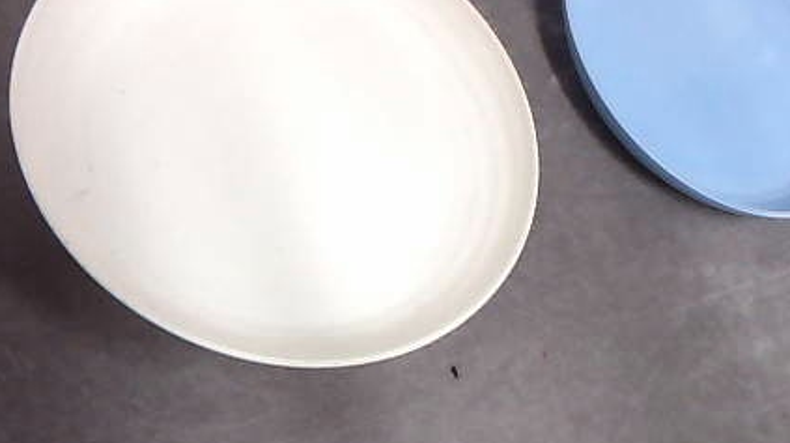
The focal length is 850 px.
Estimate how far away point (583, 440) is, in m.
0.365
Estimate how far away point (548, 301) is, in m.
0.380
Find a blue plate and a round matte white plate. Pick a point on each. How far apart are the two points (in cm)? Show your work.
Blue plate: pixel (723, 47), depth ≈ 46.8 cm
Round matte white plate: pixel (275, 131), depth ≈ 35.1 cm
Difference across the image ≈ 22.9 cm
Depth difference = 46.8 − 35.1 = 11.7 cm
Total distance = √(difference across the image² + depth difference²) = √(22.9² + 11.7²) = 25.7 cm
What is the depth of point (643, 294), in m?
0.401
